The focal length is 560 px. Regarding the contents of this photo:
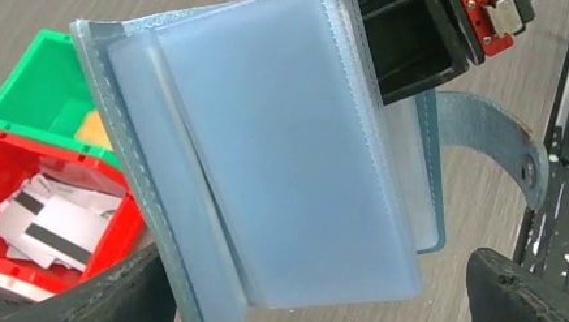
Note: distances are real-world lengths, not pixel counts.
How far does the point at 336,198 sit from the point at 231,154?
0.027 meters

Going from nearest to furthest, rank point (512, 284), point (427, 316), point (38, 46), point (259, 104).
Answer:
point (512, 284)
point (259, 104)
point (427, 316)
point (38, 46)

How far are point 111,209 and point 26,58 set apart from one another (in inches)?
7.02

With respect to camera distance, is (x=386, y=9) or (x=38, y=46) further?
(x=38, y=46)

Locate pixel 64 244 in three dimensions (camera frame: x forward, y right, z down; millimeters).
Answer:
(553, -209, 80)

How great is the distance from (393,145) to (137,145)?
80mm

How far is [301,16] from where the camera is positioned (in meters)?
0.122

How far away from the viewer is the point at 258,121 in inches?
5.10

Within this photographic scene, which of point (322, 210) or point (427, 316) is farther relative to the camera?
point (427, 316)

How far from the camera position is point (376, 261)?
136 mm

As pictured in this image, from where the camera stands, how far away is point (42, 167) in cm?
57.4

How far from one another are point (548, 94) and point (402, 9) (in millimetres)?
491

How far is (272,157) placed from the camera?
132mm

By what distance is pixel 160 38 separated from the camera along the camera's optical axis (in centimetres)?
12.3

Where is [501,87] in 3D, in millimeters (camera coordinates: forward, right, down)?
(581, 230, -77)

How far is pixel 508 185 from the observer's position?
0.528m

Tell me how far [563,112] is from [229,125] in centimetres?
51.8

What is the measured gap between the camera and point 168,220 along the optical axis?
0.120 metres

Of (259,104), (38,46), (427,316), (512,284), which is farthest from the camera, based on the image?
(38,46)

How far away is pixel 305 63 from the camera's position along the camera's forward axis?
0.409 feet

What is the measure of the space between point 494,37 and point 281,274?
8.0 cm

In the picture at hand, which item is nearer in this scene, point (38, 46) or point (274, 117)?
point (274, 117)

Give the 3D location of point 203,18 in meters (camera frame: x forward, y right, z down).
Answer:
(0.123, -0.017, -0.030)
